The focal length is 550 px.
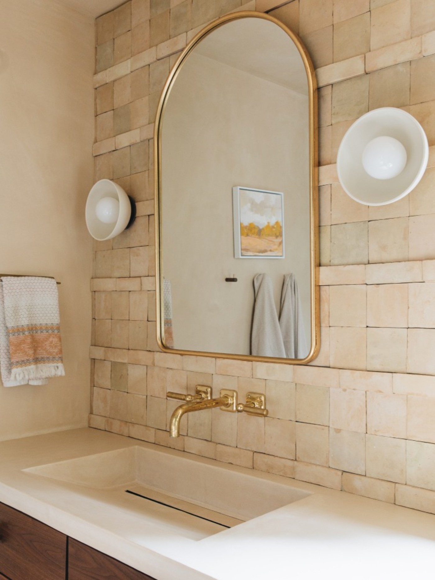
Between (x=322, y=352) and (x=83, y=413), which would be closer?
(x=322, y=352)

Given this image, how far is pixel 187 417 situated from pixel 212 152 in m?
0.87

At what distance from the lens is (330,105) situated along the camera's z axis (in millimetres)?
1507

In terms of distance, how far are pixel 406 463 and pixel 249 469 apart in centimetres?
49

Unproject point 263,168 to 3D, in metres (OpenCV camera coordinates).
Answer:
(0.14, -0.36, 1.61)

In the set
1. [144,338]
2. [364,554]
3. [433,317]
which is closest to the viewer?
[364,554]

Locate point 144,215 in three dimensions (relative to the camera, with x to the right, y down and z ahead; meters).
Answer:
(-0.27, -0.27, 2.01)

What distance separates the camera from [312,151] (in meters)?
1.51

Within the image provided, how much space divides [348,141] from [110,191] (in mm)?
985

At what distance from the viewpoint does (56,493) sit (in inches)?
55.9

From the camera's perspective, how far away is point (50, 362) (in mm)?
1987

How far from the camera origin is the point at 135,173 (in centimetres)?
206

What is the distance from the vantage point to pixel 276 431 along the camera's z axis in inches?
62.9

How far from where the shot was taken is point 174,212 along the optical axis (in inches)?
74.3

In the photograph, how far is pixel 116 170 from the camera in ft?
7.02

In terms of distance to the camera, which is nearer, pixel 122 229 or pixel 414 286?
pixel 414 286

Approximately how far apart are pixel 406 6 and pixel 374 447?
1.10 metres

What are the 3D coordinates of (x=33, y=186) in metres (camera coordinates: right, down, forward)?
(-0.69, -0.38, 2.05)

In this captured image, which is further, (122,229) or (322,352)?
(122,229)

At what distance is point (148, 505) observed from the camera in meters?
1.65

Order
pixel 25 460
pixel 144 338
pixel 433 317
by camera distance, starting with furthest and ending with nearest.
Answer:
pixel 144 338
pixel 25 460
pixel 433 317

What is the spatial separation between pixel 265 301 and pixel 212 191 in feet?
1.35

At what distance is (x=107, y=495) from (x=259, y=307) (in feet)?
2.40
